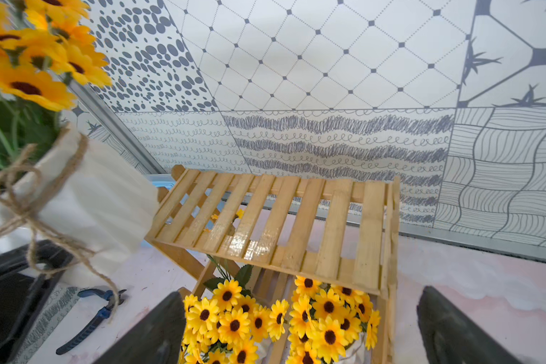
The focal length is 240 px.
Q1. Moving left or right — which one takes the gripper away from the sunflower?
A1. right

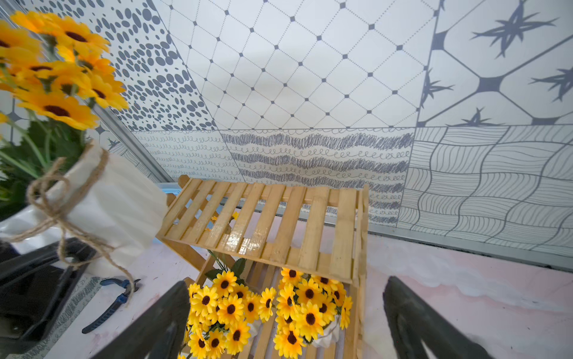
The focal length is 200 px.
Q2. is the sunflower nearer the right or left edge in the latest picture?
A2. left

